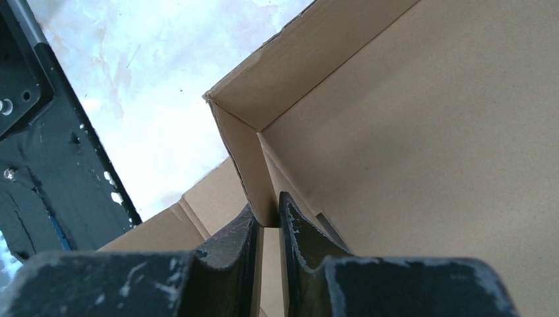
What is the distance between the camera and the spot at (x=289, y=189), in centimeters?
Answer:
Roughly 16.6 cm.
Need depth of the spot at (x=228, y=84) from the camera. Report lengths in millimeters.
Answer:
Maybe 121 mm.
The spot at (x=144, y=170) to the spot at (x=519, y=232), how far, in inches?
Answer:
roughly 9.0 in
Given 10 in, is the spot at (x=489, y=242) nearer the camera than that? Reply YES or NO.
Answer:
YES
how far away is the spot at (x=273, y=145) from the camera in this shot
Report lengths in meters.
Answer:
Estimated at 0.172 m.
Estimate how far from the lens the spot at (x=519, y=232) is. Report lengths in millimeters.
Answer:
140 mm.
